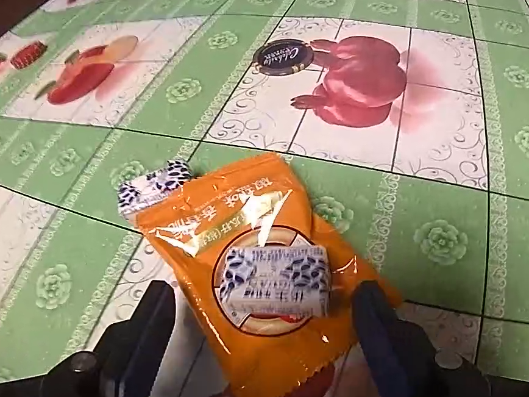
Does a 3.1 centimeters opening suffice to grasp the orange cracker packet at (252, 202) across its width? Reply YES or NO.
=> NO
Edge to edge, how wide is the small candy at (283, 282)?
=> 2.2 centimeters
nearer the camera? the orange cracker packet at (252, 202) or the small candy at (283, 282)
=> the small candy
How much is the distance from the orange cracker packet at (252, 202) to the small candy at (283, 282)?
=> 3.4 centimeters
How long is it, the small candy at (283, 282)?
=> 3.5 centimeters
